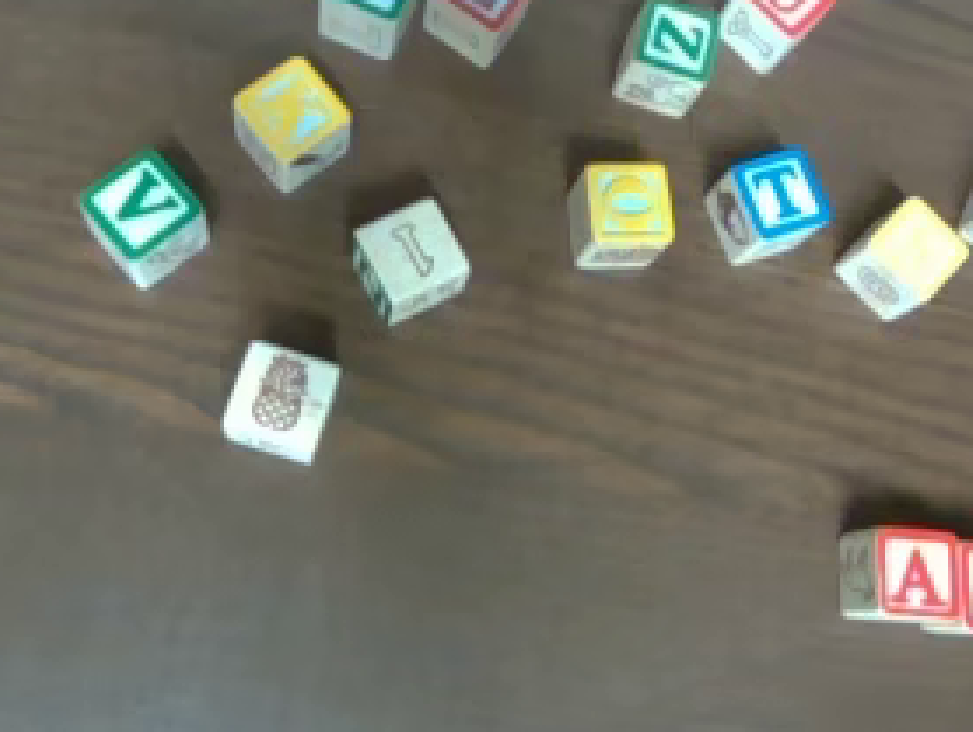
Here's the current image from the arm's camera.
| width of the block at (414, 267) in scene (mm) | 33 |
| est. distance the cube at (778, 1) to the block at (414, 267) (mm) | 179 |
